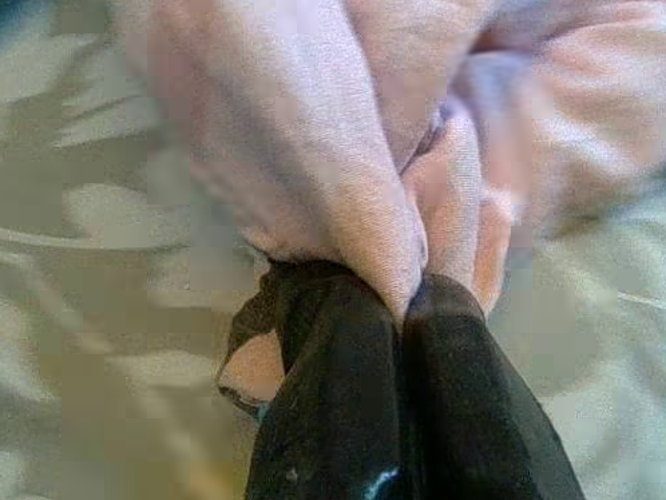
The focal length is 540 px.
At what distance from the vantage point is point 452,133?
11.2 centimetres

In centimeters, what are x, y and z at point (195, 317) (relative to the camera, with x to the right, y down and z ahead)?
(-2.8, 1.4, 11.2)

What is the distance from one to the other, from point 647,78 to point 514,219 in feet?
0.164

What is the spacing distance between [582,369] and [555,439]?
0.059 meters

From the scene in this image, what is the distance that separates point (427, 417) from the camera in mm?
61

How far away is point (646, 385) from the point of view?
114mm

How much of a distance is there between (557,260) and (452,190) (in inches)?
1.20

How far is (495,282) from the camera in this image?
4.55 inches

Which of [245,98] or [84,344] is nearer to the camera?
[245,98]

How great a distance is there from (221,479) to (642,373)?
9.4cm

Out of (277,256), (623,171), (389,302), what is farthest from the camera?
(623,171)

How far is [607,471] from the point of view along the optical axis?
0.108 metres

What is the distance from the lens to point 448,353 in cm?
6.5

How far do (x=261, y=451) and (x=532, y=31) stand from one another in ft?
0.387

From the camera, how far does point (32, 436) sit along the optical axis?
4.26 inches

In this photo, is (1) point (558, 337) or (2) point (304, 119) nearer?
(2) point (304, 119)

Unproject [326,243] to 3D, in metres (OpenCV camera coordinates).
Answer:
(-0.001, -0.001, 0.093)

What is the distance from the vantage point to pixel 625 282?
120 mm

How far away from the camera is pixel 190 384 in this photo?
0.110 m

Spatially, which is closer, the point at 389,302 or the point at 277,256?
the point at 389,302

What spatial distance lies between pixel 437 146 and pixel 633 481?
82 mm

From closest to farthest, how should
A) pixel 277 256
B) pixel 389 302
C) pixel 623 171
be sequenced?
pixel 389 302
pixel 277 256
pixel 623 171

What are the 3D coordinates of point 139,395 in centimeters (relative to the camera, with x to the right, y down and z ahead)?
(-3.9, 2.9, 10.9)
